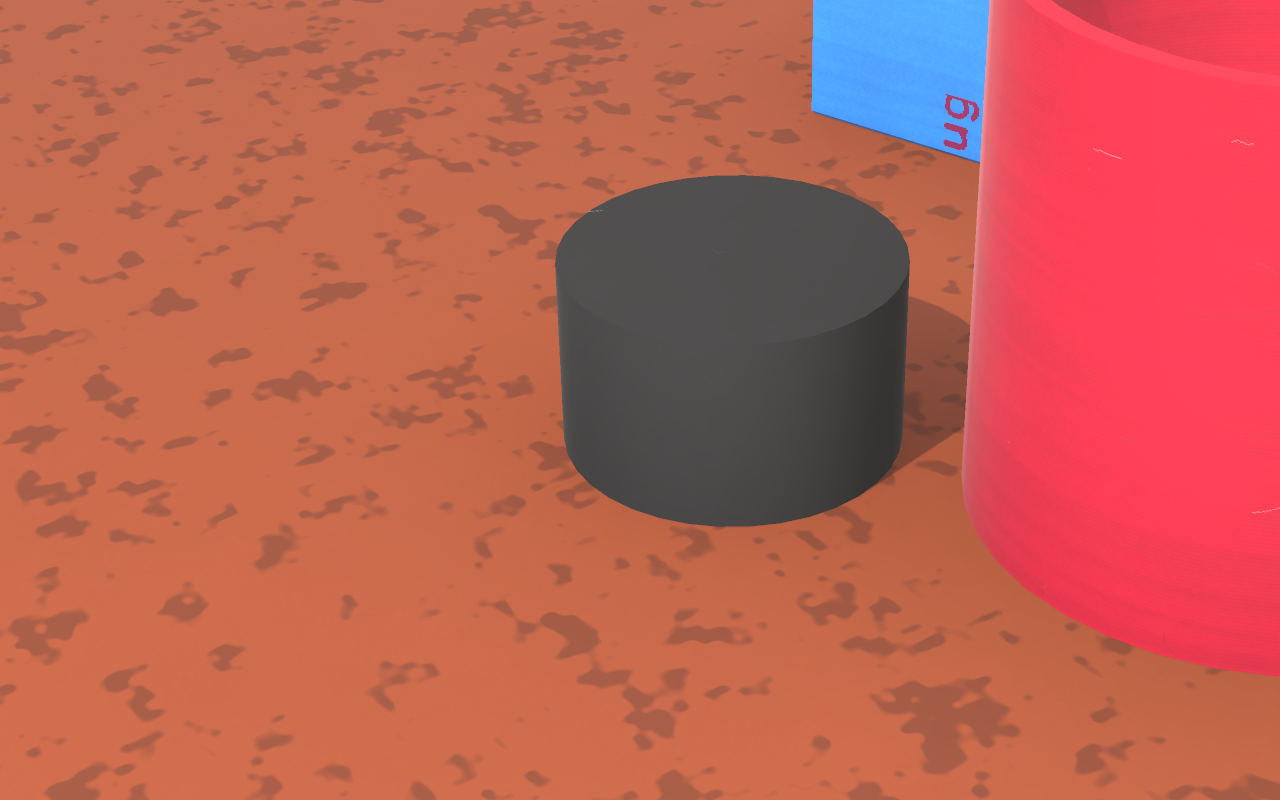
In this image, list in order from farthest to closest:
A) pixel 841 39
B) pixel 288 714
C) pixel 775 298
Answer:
pixel 841 39
pixel 775 298
pixel 288 714

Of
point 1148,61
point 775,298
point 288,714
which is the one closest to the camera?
point 1148,61

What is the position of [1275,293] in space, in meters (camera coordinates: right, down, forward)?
(0.073, -0.012, 0.263)

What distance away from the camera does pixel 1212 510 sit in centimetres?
28.1

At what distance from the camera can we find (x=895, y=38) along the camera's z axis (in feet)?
1.359

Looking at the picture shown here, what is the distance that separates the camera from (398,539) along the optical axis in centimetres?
32.1

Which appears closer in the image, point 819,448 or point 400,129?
point 819,448

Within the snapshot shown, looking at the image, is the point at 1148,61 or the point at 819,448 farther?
the point at 819,448

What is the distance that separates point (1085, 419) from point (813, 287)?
4.9cm

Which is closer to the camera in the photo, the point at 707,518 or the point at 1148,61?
the point at 1148,61

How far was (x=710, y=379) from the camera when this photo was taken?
12.18 inches

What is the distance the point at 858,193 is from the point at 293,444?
119mm

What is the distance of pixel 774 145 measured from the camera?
0.424m

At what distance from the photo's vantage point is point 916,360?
1.176 ft

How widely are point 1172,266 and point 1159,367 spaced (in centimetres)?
1.4

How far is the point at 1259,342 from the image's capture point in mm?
267

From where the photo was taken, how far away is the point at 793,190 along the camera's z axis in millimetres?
344

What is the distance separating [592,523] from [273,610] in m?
0.046

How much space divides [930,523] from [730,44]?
0.554ft

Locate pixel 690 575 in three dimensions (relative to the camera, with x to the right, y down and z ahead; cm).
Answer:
(0.7, 2.4, 31.3)

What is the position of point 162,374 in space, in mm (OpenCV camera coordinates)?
(-75, -4, 361)

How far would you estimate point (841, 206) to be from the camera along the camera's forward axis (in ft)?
1.113

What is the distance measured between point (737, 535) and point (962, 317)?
0.230ft
